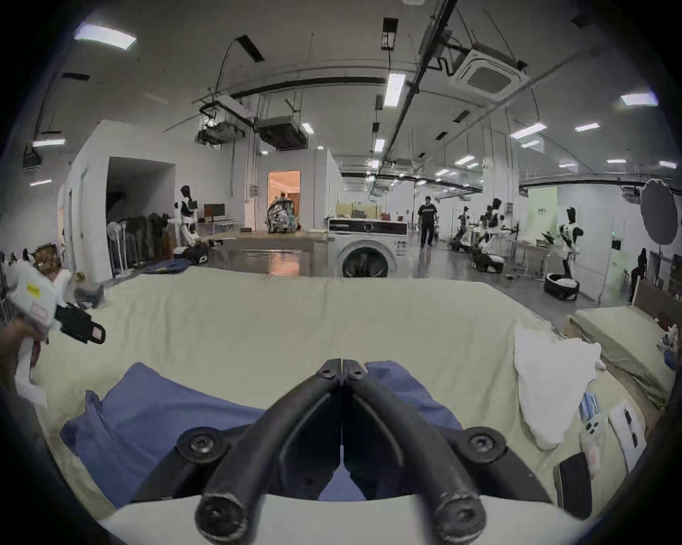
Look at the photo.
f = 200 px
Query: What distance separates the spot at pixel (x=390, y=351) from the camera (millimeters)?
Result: Close to 440mm.
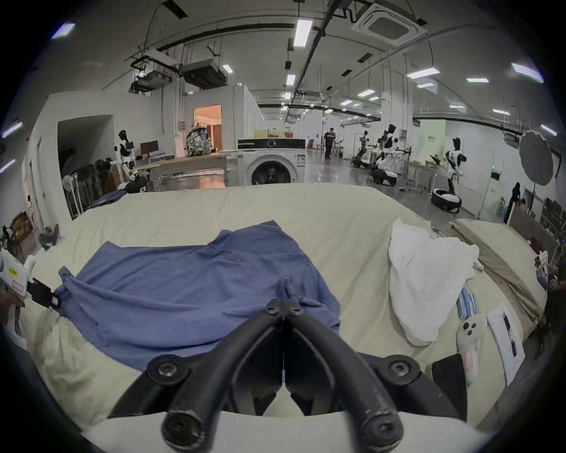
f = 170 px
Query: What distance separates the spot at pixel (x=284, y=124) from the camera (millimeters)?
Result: Close to 6728mm.
